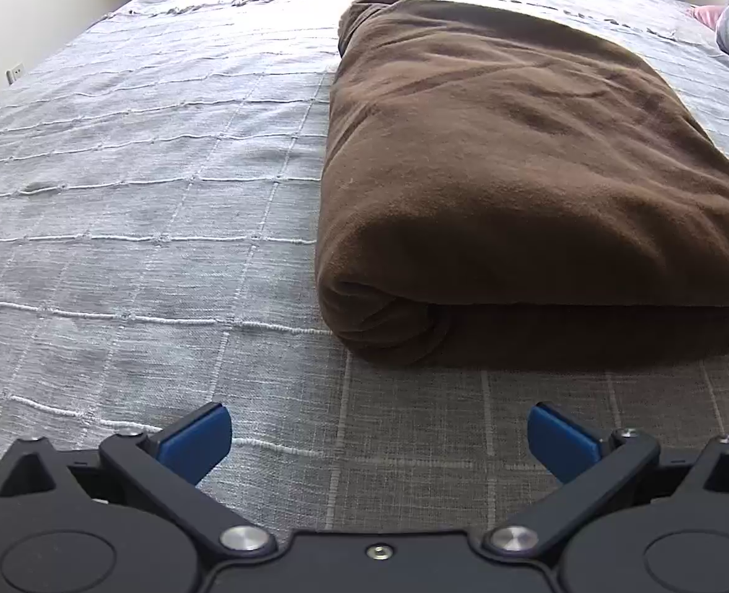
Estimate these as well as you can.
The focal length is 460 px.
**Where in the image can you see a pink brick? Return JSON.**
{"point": null}

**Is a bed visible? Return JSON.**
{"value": true}

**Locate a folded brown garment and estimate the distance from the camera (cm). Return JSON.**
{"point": [523, 176], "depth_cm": 18.0}

